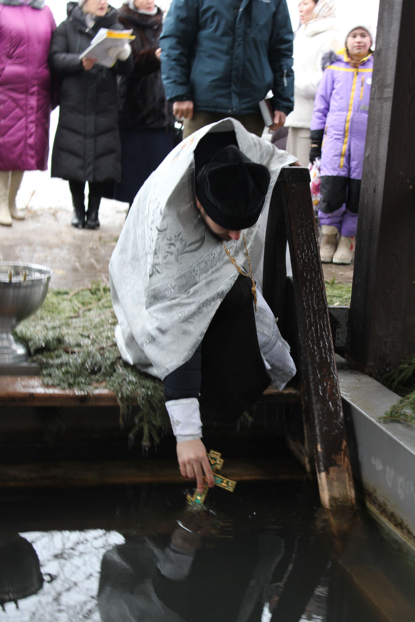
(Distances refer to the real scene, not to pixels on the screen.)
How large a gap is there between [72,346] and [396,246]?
1624 millimetres

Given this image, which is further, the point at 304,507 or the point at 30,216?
the point at 30,216

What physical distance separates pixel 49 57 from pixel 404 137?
3.56 metres

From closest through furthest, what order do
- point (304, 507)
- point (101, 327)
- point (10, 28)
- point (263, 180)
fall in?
1. point (263, 180)
2. point (304, 507)
3. point (101, 327)
4. point (10, 28)

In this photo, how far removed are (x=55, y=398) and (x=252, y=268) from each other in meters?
1.15

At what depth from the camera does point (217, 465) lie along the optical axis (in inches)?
91.7

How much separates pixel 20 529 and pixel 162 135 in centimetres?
400

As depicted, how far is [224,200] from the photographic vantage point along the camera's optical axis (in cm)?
206

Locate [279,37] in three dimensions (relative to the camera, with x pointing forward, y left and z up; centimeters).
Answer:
(398, -47, 179)

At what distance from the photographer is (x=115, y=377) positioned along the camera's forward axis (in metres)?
2.58

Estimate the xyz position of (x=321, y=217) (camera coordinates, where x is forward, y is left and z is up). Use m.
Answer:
(5.52, -1.03, 0.84)

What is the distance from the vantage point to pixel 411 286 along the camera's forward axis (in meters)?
2.98

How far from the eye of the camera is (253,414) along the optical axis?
9.84 feet

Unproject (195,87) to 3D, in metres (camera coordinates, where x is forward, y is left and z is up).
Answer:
(3.89, 0.08, 1.43)

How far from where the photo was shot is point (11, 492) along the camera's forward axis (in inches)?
97.9

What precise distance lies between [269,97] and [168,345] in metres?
2.59

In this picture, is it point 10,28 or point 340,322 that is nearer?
point 340,322

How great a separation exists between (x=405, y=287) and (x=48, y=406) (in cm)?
178

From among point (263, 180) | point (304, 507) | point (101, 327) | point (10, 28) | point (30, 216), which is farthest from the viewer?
point (30, 216)

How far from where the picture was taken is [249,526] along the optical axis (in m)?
2.36

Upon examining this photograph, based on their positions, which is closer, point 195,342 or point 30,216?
point 195,342

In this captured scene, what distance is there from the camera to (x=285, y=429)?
3.06 m

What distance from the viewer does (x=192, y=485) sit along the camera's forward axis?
261cm
